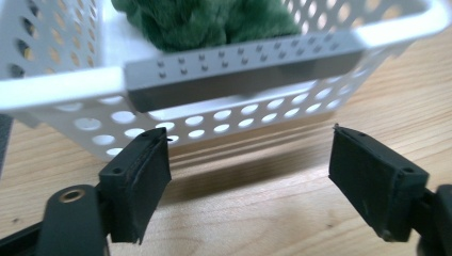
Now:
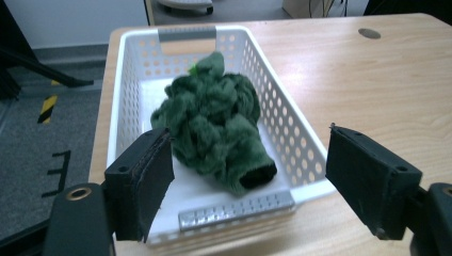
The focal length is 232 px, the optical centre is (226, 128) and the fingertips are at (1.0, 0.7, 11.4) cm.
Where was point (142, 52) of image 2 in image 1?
out of view
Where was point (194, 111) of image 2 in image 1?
out of view
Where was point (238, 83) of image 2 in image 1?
out of view
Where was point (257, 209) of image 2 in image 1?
[291, 58]
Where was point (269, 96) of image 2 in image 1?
out of view
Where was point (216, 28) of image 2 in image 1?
out of view
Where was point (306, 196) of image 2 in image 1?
[391, 38]
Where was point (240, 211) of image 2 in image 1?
[257, 62]
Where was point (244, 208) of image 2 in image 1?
[265, 55]
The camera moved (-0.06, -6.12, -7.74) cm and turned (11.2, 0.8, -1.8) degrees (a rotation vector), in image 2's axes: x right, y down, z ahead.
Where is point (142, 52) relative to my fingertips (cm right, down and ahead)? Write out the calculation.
Match in image 1: out of view, so can't triangulate
Depth by eye ~ 31.9 cm
Right of the camera = (x - centre x) * depth / focal length = (142 - 226) * 31.9 / 232 = -11.5 cm
Down from the camera = (y - centre y) * depth / focal length = (52 - 128) * 31.9 / 232 = -10.5 cm
From the fingertips = (right, down, depth) - fingertips = (-11.5, -10.5, 31.9) - (1.0, 0.7, 11.4) = (-12.5, -11.2, 20.5) cm
Between the fingers? no
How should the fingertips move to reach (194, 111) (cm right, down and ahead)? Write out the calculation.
Match in image 1: out of view, so can't triangulate
Depth by eye ~ 20.6 cm
Right of the camera = (x - centre x) * depth / focal length = (194 - 226) * 20.6 / 232 = -2.8 cm
Down from the camera = (y - centre y) * depth / focal length = (111 - 128) * 20.6 / 232 = -1.5 cm
From the fingertips = (right, down, depth) - fingertips = (-2.8, -1.5, 20.6) - (1.0, 0.7, 11.4) = (-3.8, -2.2, 9.2) cm
Between the fingers? no
